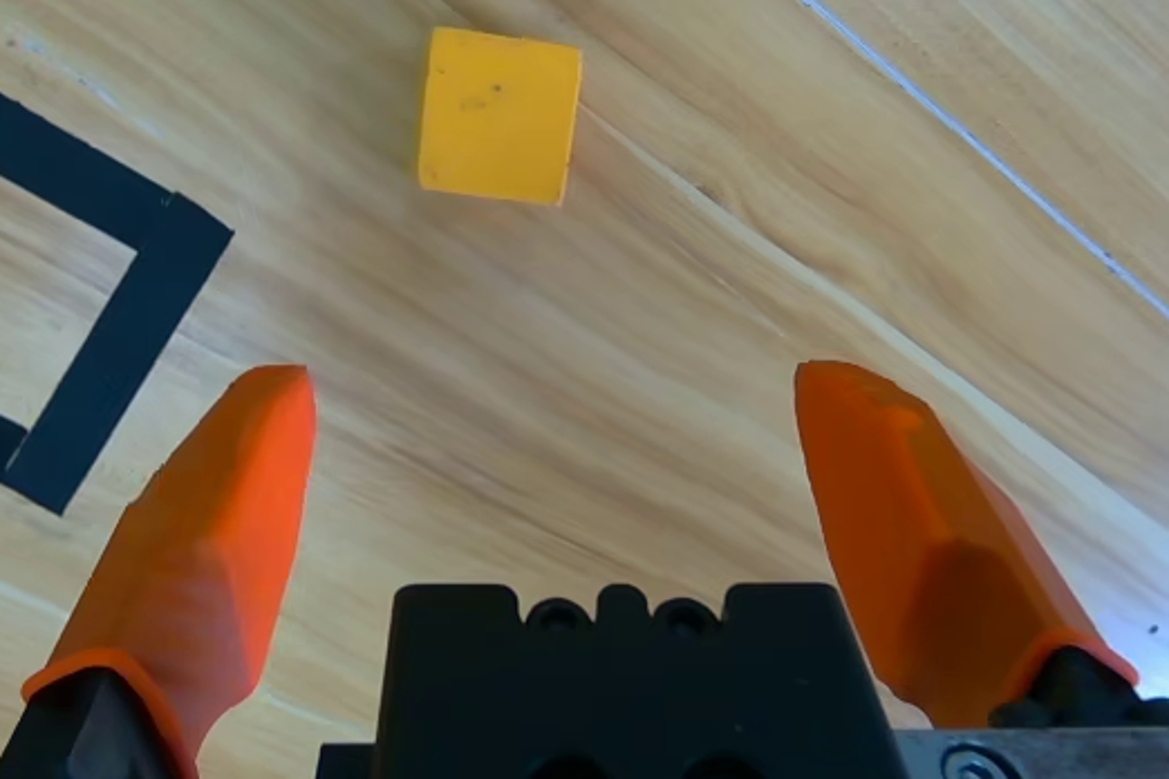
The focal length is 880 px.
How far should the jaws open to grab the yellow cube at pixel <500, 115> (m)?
around 0.040 metres
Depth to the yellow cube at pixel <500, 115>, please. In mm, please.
around 222 millimetres
